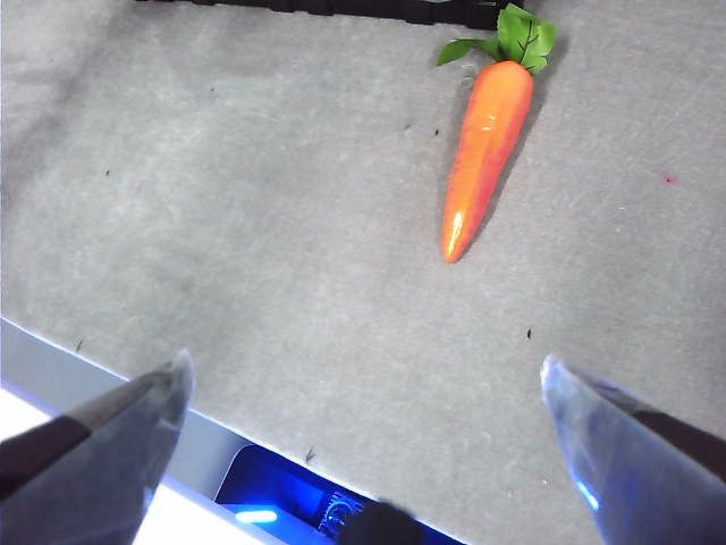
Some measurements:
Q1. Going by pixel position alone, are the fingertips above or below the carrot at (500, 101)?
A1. Below

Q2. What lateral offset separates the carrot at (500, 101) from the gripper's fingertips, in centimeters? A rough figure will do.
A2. 9 centimeters right

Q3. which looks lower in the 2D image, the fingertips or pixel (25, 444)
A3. Pixel (25, 444)

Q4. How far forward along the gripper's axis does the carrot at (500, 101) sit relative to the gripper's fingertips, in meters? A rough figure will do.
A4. Approx. 0.24 meters

